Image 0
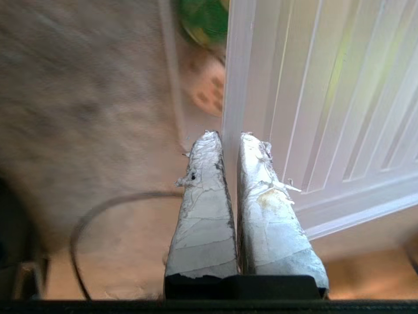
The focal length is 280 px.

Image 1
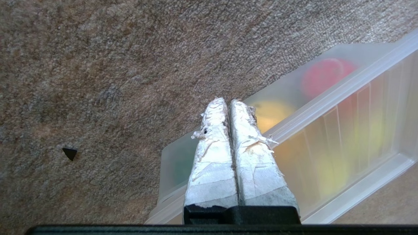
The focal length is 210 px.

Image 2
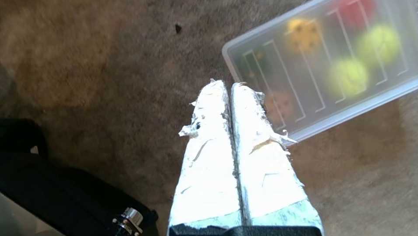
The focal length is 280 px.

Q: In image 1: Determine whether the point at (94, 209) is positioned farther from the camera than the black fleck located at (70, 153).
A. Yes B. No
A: A
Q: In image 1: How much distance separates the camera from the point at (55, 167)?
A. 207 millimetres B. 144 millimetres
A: A
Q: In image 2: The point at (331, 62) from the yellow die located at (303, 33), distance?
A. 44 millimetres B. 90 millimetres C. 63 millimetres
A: C
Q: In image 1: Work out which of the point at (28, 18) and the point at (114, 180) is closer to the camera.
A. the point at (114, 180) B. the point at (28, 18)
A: B
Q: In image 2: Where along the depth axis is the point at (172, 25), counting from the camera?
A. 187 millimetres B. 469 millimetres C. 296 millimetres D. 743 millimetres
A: B
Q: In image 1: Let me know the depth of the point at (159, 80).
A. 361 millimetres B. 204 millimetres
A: B
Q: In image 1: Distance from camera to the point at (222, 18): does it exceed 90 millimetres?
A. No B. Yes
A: B
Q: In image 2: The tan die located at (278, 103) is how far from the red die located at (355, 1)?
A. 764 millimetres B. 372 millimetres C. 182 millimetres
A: C
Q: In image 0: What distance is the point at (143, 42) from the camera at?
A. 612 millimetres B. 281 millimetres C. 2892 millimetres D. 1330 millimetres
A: B
